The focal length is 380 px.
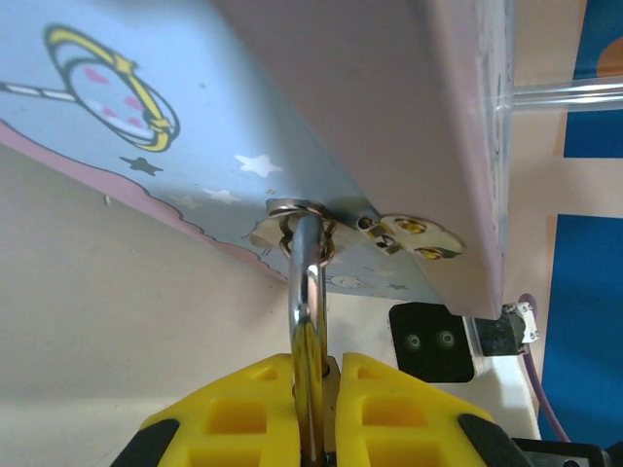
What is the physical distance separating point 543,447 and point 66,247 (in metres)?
0.189

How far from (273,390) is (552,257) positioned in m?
0.694

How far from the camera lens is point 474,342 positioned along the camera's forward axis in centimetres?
17.8

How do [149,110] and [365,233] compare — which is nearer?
[149,110]

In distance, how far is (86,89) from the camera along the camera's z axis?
0.058 meters

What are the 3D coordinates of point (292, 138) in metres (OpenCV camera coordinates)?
(-0.003, -0.015, 0.061)

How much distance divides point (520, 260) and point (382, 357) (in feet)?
1.558

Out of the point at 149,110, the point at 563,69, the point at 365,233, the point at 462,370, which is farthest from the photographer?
the point at 563,69

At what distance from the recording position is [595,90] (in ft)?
2.218

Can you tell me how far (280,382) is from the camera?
7.6cm

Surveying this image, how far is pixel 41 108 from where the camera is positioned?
6.3cm

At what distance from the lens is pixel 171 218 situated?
10.1cm

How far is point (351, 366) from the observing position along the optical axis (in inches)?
3.27

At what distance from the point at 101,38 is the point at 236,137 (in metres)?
0.023

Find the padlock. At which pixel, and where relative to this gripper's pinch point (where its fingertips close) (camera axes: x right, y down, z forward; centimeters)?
(310,315), offset (-0.2, -1.9, -2.3)

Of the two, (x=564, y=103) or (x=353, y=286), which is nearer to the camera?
(x=353, y=286)

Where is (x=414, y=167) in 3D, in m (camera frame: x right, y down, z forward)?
(0.016, -0.010, 0.059)

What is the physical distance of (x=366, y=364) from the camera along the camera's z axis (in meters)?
0.084
